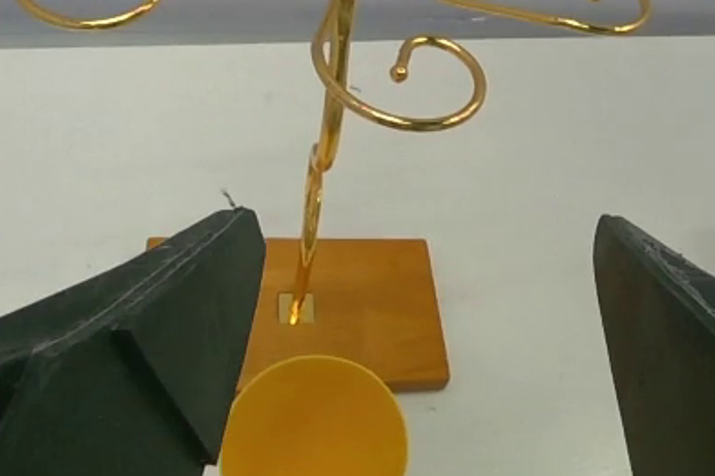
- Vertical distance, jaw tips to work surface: 37.1 centimetres
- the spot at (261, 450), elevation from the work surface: 13.8 centimetres
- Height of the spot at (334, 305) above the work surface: 1.9 centimetres
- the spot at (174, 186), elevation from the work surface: 0.0 centimetres
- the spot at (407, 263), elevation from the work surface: 2.0 centimetres
